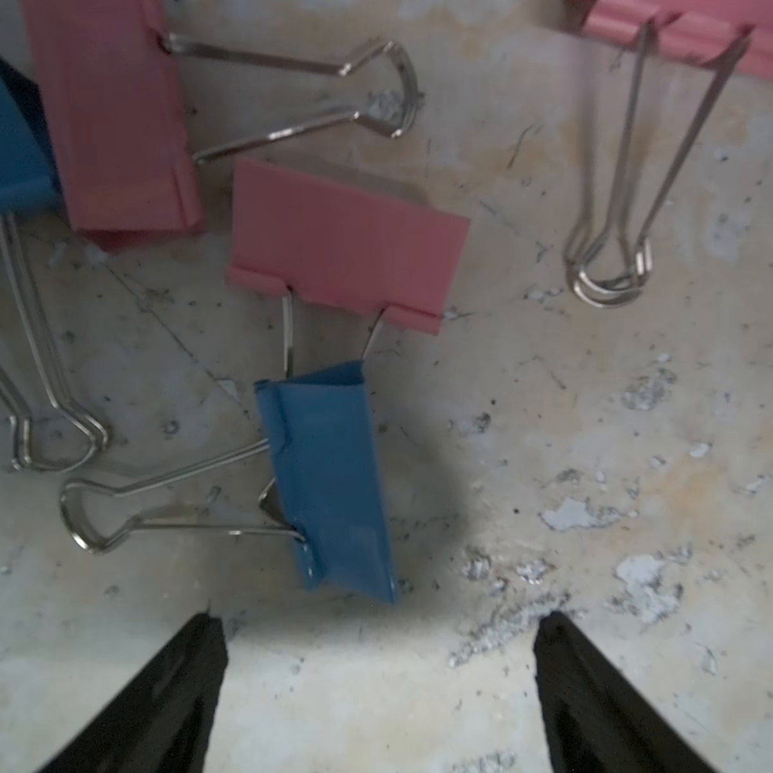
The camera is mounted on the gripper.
Laying a cloth over one half of the frame, right or left, which half leaves the pink binder clip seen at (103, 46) uncovered? -> right
After turning this image 90 degrees to the right, is the pink binder clip in the bottom or top half? -> top
